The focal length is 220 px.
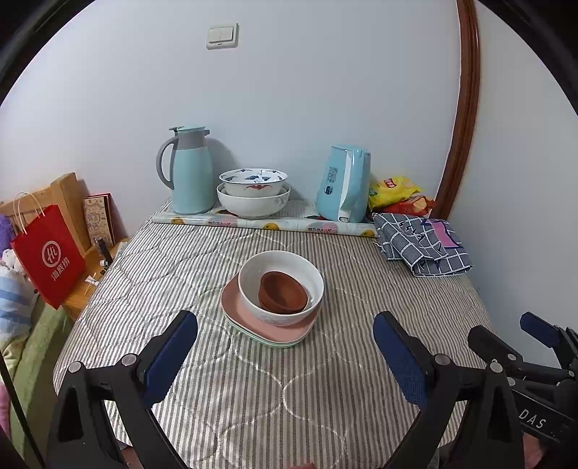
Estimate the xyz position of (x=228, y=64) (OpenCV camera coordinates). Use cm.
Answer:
(-15.8, -52.1, 44.1)

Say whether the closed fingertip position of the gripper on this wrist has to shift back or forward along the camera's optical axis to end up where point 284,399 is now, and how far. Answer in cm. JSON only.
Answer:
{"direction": "forward", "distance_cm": 11.2}

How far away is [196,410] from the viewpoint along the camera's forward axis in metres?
0.214

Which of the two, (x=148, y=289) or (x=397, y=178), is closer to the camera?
(x=148, y=289)

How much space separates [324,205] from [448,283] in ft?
1.270

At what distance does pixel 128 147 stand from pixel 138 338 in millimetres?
639

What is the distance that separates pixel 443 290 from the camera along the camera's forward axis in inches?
16.27

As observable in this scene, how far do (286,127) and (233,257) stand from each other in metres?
0.403

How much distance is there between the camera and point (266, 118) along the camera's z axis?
1.809 ft

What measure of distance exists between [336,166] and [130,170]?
2.240 ft

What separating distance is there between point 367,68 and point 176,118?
590mm

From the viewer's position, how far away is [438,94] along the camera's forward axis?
464mm

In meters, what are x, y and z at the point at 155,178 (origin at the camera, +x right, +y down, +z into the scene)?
(-0.441, -0.247, 0.635)

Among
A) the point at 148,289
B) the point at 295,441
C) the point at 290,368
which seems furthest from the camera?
the point at 148,289

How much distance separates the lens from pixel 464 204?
58.1cm

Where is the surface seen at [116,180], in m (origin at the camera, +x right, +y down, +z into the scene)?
(-0.626, -0.261, 0.619)

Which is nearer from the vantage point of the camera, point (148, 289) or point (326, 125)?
point (148, 289)

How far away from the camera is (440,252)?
1.564 feet

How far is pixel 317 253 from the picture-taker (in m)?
0.488

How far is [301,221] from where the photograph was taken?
1.762ft

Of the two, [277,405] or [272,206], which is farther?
[272,206]

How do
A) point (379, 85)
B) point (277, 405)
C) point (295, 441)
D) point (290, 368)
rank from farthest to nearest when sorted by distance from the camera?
1. point (379, 85)
2. point (290, 368)
3. point (277, 405)
4. point (295, 441)

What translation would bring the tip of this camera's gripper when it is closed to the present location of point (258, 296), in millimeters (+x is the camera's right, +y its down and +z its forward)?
(-37, 28, 170)

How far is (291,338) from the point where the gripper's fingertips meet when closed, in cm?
17.8

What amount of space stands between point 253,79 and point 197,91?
0.166 m

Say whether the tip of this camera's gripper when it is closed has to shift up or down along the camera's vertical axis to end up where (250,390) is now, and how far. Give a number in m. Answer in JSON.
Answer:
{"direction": "down", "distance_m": 0.149}

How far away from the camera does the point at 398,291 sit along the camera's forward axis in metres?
0.409
